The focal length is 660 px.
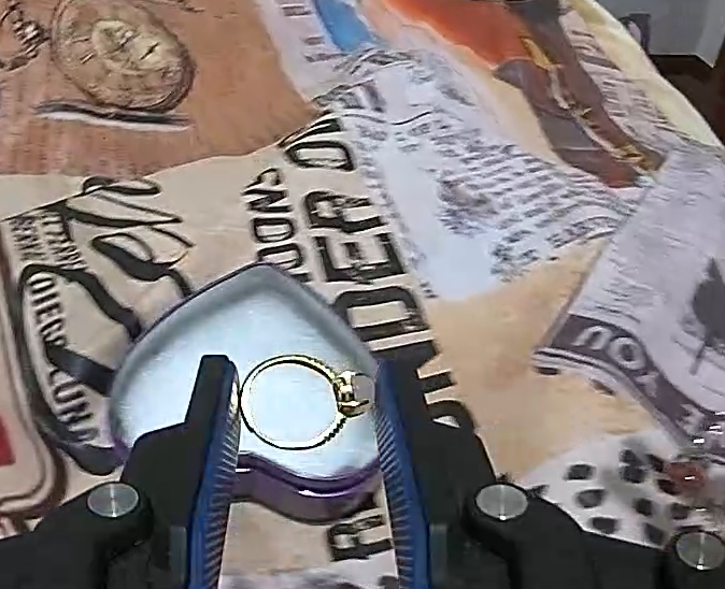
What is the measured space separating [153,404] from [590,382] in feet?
0.540

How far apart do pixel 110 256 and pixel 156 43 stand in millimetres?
302

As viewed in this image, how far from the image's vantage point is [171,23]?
555mm

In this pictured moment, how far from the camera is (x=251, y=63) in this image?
0.573m

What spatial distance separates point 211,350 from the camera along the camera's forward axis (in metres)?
0.248

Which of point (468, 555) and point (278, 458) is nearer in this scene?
point (468, 555)

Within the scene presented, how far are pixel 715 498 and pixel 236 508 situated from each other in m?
0.177

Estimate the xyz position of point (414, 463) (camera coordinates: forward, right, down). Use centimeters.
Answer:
(9.3, 0.8, 2.4)

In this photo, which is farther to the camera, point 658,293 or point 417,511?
point 658,293

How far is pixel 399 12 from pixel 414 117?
29.8 centimetres

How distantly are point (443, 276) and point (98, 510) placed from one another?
10.08 inches

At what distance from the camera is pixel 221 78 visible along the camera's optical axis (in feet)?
1.787

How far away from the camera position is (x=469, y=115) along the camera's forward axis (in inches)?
17.48

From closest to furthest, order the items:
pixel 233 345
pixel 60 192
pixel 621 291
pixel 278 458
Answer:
pixel 278 458 < pixel 233 345 < pixel 621 291 < pixel 60 192

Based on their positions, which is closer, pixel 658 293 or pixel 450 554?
pixel 450 554

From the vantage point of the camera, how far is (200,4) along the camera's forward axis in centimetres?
60.8

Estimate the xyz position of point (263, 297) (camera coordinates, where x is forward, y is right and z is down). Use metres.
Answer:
(0.267, -0.040, 0.001)

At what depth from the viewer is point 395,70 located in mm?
464

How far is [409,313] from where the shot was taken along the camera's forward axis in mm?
305

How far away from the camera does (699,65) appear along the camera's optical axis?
2055 mm

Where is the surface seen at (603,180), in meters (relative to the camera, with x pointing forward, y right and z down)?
(0.410, 0.159, -0.071)

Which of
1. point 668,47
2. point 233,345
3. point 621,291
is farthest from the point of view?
point 668,47

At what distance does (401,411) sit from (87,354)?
0.617 ft
